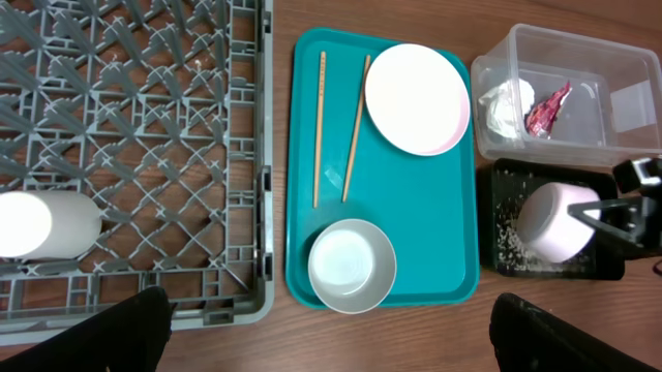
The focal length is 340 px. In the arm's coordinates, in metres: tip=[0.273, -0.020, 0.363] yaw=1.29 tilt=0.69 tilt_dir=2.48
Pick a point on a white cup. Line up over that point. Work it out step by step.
White cup: at (47, 226)
Going straight down, the gripper lands at: (250, 259)
Gap right in the picture ≈ -0.184 m
Gap up in the picture ≈ 0.031 m
Picture right, in the arm's axes = (cos(yaw), sin(yaw)) = (cos(1.29), sin(1.29)) = (0.277, 0.961)
Picture up, in the arm's axes = (-sin(yaw), cos(yaw)) = (-0.961, 0.277)
Move = gap right · picture right + gap up · picture up = -0.184 · (0.277, 0.961) + 0.031 · (-0.961, 0.277) = (-0.081, -0.168) m
New position = tip + move = (0.273, -0.020) + (-0.081, -0.168) = (0.192, -0.188) m
Distance to move = √((-0.081)² + (-0.168)²) = 0.187 m
Lined up before moving (within 0.02 m)? 0.187 ≥ 0.02, so no
